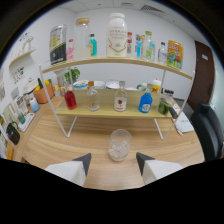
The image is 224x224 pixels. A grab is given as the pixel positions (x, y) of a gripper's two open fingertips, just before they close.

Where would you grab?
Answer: [[107, 140], [133, 144]]

